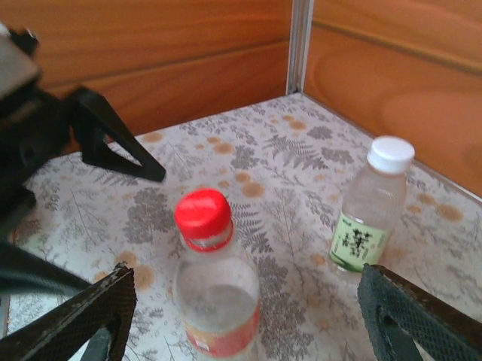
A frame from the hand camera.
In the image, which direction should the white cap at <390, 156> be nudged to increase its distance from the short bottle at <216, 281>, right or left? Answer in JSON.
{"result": "right"}

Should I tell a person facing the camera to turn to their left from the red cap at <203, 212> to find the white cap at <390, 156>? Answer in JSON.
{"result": "yes"}

